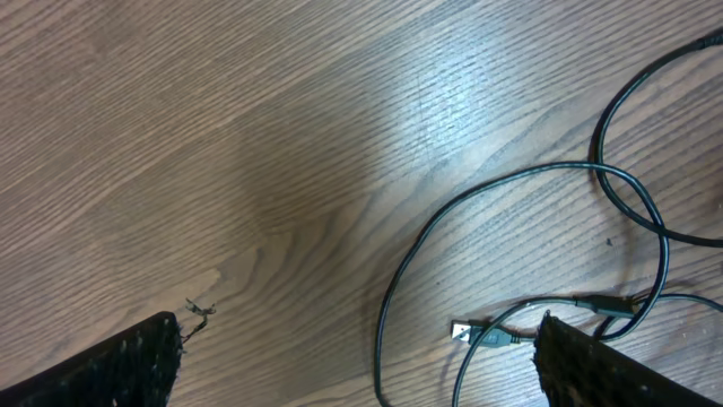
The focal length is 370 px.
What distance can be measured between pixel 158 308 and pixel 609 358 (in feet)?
1.00

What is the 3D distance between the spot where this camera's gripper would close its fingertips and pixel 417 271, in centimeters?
17.4

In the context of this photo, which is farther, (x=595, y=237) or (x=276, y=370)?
(x=276, y=370)

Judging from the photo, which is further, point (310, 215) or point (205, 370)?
point (205, 370)

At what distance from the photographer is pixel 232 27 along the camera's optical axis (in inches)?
9.81

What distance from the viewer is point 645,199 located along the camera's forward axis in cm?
23.7

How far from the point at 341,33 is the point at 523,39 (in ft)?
0.39

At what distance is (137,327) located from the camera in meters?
0.08

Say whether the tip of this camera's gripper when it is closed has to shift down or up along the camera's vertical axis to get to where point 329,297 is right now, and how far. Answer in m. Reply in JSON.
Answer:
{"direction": "down", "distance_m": 0.036}

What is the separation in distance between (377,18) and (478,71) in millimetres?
74

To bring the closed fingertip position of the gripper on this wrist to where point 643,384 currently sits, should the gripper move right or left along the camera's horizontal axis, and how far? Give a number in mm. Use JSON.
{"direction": "right", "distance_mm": 48}

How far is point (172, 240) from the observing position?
0.28 metres

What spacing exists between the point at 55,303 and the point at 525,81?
395 millimetres

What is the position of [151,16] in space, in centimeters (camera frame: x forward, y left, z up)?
(25.3, 14.7, 13.1)

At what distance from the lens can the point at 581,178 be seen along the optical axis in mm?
244

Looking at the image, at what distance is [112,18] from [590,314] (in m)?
0.40

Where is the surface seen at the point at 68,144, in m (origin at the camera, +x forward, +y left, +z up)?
(0.274, 0.222, 0.045)

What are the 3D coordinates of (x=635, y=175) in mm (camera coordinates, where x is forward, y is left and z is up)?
(240, -180, 19)

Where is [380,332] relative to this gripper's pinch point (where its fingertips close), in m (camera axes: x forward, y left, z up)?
(0.175, -0.014, -0.061)

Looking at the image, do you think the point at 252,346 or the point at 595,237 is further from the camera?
the point at 252,346

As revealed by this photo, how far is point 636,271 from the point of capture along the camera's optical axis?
0.25 m

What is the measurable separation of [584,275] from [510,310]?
5.7 centimetres

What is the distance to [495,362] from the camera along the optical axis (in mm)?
269

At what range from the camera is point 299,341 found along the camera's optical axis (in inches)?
11.06

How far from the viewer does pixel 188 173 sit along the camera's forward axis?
0.880ft
